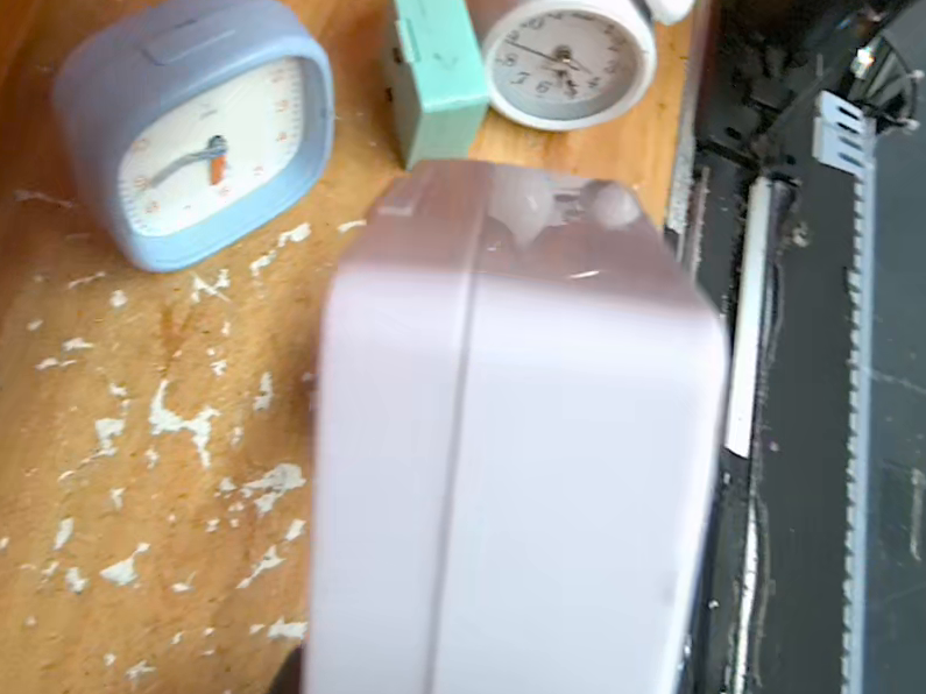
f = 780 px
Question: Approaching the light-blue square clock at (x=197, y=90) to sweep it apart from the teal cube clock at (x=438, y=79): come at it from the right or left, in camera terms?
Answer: right

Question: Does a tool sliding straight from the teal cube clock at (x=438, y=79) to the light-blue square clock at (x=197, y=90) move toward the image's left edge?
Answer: yes

